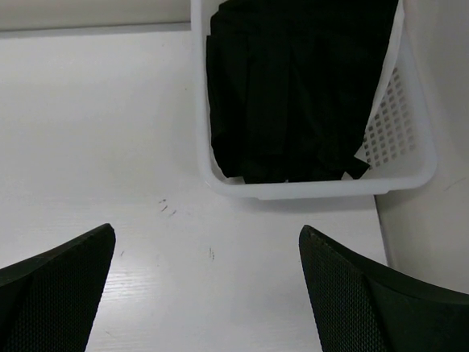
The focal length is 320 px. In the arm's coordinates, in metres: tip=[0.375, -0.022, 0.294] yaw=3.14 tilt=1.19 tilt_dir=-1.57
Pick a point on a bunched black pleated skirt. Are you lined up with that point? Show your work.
Bunched black pleated skirt: at (292, 89)
Spot straight below the gripper: (214, 273)
Offset right in the image: about 0.094 m
Offset up in the image: about 0.210 m
Image right, in the arm's axes = (cos(yaw), sin(yaw)) = (cos(3.14), sin(3.14)) = (-1.000, 0.002)
Image up, in the arm's axes = (-sin(yaw), cos(yaw)) = (-0.002, -1.000)
Move = offset right * image right + offset up * image up = 0.094 * (-1.000, 0.002) + 0.210 * (-0.002, -1.000) = (-0.094, -0.210) m
New position = tip + move = (0.375, -0.022) + (-0.094, -0.210) = (0.281, -0.232) m
Distance to move = sqrt((-0.094)^2 + (-0.210)^2) = 0.230 m
Lined up (within 0.02 m)? 0.230 >= 0.02, so no
